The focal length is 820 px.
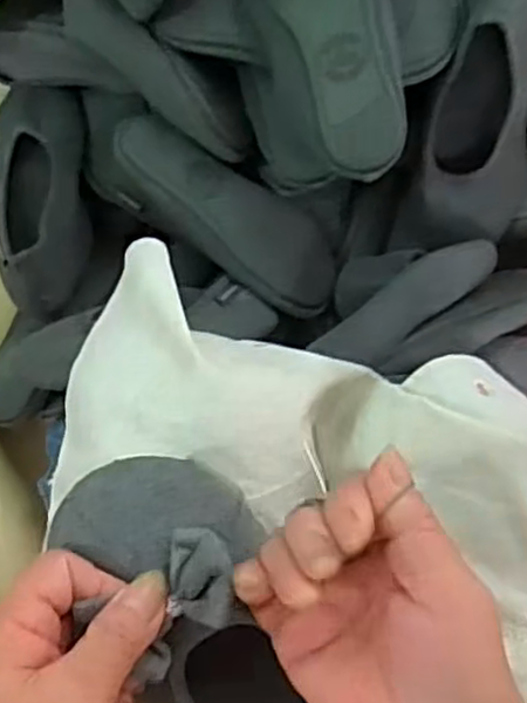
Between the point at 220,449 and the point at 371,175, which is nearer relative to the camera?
the point at 220,449

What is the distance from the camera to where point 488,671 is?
29.1 cm

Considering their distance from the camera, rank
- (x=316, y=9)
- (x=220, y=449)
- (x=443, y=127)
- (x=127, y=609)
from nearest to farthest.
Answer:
(x=127, y=609) → (x=220, y=449) → (x=316, y=9) → (x=443, y=127)

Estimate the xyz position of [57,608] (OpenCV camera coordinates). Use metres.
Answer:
(-0.082, 0.102, 0.311)

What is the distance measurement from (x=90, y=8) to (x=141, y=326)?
0.416 meters

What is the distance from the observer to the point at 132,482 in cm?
34.2

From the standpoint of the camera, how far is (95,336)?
1.534 feet

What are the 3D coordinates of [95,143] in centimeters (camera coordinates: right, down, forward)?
(-16.3, -19.7, 79.2)

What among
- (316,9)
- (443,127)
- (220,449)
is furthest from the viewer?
(443,127)

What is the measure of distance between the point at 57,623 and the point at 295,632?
9.7 centimetres

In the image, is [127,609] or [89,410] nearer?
[127,609]

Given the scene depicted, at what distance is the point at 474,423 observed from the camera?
399mm

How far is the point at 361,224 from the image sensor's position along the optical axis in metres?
0.840

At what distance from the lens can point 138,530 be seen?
33.5 centimetres

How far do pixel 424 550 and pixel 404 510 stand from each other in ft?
0.051

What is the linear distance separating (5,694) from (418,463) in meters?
0.222

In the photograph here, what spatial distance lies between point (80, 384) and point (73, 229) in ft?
1.178

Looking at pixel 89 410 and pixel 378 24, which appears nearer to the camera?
pixel 89 410

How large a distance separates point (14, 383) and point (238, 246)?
23.4 cm

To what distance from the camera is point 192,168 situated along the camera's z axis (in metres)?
0.744

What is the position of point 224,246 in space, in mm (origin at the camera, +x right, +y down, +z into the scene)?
(-38, -92, 750)

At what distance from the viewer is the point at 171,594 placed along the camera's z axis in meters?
0.324

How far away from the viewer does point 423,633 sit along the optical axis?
0.293 metres
